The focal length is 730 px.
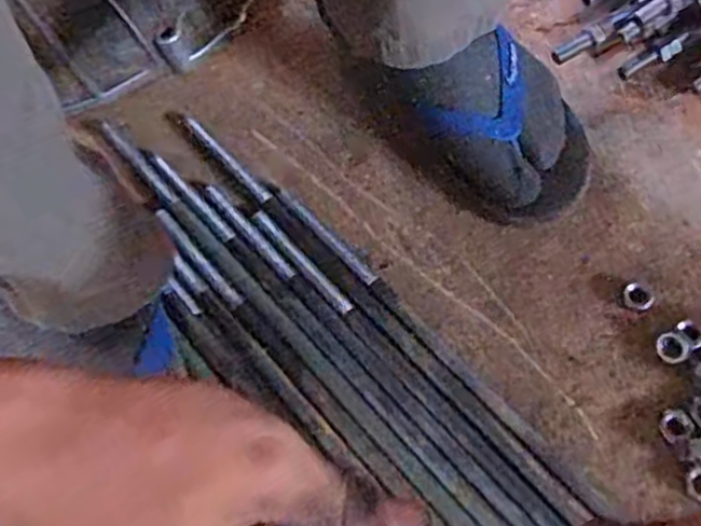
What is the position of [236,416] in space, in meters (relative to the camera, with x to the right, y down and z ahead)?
(-0.032, 0.044, 0.225)

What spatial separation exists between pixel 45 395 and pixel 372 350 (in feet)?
0.847

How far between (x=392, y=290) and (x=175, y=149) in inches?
7.94

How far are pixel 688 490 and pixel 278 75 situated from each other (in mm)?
410

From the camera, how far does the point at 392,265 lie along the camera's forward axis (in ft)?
1.620

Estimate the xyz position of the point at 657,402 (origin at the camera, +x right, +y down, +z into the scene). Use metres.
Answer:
(0.184, 0.083, 0.426)

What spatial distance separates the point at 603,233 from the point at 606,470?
15.3 cm

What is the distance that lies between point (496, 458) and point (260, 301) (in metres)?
0.179

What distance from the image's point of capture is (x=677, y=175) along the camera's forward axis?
1.605 ft

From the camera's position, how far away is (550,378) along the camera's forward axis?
1.475 ft

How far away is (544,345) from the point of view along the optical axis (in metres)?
0.459

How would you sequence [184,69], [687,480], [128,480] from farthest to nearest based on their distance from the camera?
[184,69], [687,480], [128,480]

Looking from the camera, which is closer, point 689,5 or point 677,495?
point 677,495

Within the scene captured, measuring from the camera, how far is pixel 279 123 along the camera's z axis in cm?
55.9

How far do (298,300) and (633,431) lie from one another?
223mm

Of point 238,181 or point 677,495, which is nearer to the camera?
point 677,495

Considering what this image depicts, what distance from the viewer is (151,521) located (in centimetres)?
20.5

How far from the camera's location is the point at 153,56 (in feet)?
1.891

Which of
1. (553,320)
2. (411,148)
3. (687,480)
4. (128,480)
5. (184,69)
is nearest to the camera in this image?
(128,480)

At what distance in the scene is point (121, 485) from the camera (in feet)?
0.690

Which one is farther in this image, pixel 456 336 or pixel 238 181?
pixel 238 181

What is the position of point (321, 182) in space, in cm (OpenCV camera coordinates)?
(-1.9, -5.9, 52.9)

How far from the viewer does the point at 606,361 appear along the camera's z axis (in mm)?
446
